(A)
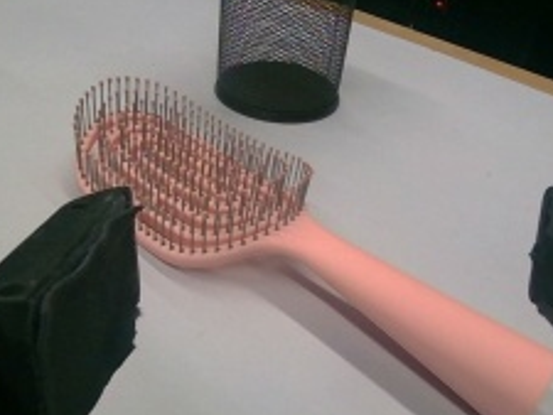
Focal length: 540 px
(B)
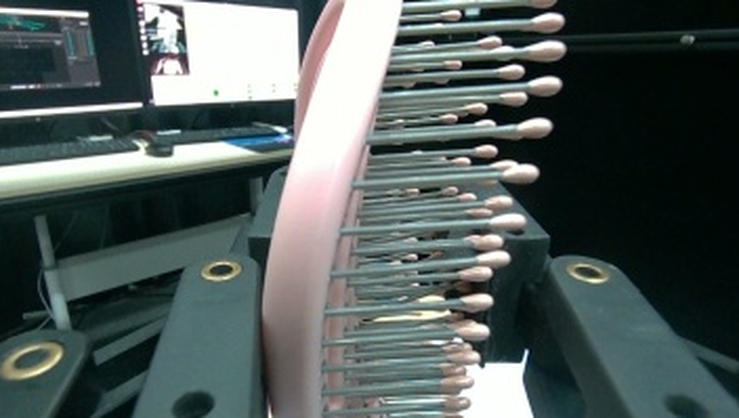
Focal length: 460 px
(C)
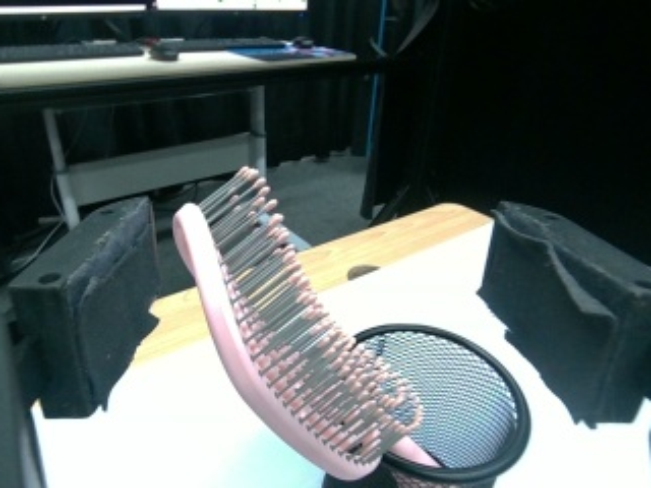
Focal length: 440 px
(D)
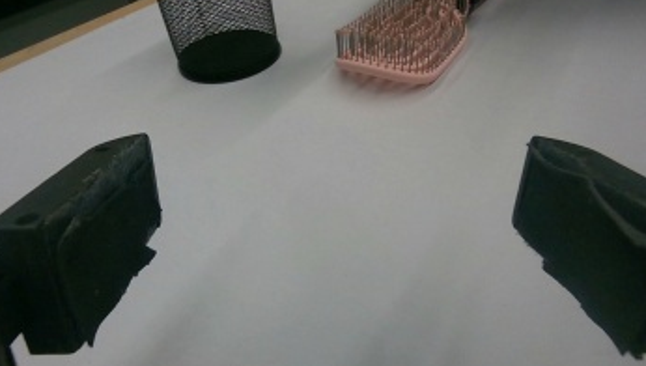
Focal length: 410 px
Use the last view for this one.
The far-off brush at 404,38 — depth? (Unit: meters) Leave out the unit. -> 0.280
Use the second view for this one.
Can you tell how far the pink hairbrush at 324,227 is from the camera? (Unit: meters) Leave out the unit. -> 0.067
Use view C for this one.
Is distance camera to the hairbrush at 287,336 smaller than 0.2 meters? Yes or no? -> yes
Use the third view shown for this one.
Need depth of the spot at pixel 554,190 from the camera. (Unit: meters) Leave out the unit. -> 1.203
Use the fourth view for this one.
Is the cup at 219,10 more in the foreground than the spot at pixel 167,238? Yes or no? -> no
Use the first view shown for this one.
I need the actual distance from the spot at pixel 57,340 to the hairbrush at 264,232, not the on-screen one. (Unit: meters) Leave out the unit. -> 0.150
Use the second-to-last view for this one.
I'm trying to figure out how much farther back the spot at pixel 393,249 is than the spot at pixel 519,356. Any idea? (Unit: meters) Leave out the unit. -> 0.174
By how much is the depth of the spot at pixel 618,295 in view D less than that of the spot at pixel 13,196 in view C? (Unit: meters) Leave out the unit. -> 1.528
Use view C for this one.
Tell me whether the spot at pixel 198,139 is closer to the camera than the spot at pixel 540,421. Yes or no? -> no
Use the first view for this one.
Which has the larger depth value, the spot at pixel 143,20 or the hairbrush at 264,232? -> spot at pixel 143,20
